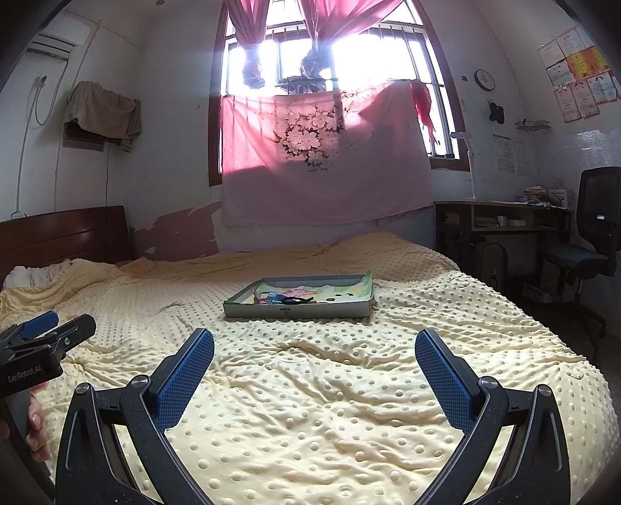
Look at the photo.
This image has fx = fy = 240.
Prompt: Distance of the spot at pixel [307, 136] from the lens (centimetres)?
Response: 135.0 cm from the camera.

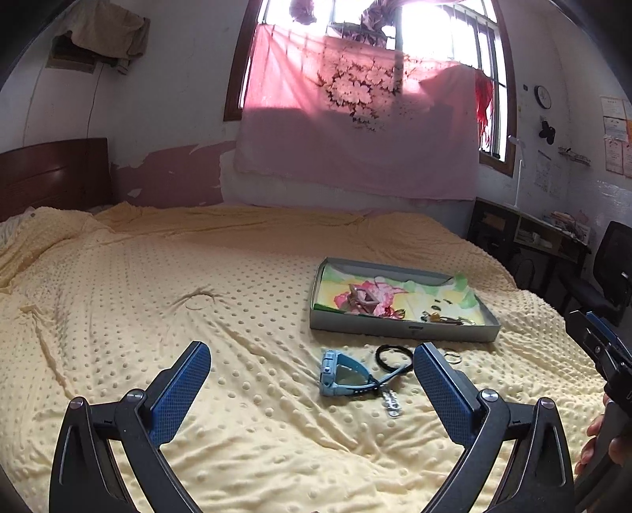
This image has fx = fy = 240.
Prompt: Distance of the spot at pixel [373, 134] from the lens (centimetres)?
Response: 106.3 cm from the camera.

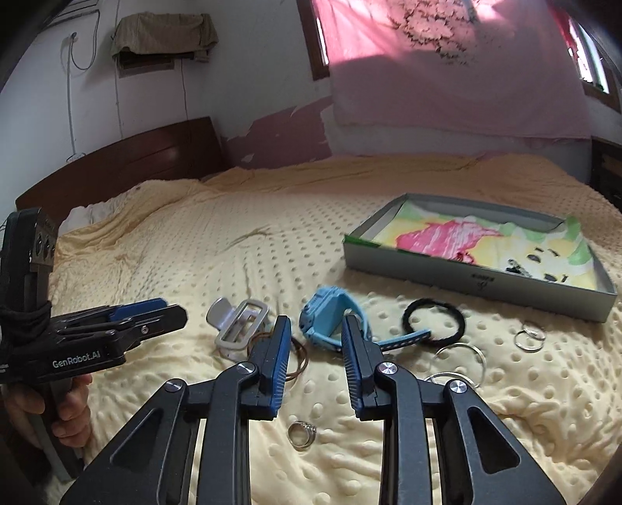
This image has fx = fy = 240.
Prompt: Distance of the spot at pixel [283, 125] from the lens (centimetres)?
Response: 126.2 cm from the camera.

